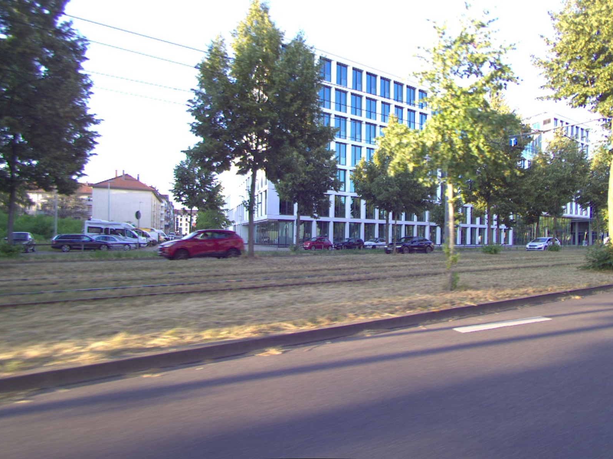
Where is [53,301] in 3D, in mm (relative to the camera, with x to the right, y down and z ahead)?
(-4778, 1308, 7191)

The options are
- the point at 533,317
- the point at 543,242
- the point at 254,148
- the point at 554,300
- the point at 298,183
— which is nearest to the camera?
the point at 533,317

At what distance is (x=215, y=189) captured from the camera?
89.2 ft

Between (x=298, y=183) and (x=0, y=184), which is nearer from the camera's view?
(x=0, y=184)

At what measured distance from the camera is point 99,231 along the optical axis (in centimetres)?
3987

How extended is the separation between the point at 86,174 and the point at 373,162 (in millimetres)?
26601

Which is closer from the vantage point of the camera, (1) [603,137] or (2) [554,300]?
(2) [554,300]

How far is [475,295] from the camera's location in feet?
24.9

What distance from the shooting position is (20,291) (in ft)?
27.1

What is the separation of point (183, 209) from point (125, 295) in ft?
64.3

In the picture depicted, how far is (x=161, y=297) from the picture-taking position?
7670 mm

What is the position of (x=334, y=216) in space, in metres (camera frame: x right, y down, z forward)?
(3.74, -1.61, 49.89)

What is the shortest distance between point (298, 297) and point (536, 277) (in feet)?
25.0

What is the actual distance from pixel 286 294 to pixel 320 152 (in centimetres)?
2494

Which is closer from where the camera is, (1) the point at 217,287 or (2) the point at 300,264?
(1) the point at 217,287

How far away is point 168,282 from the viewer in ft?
32.2

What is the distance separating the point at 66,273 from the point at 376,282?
939 centimetres

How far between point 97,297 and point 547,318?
8569mm

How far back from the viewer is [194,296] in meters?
7.83

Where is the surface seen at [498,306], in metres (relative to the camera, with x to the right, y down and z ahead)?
(3.86, 1.50, 7.50)

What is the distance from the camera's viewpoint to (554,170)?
105 ft

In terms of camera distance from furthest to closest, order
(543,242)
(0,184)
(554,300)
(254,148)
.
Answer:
(543,242) → (0,184) → (254,148) → (554,300)

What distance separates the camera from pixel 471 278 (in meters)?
10.2
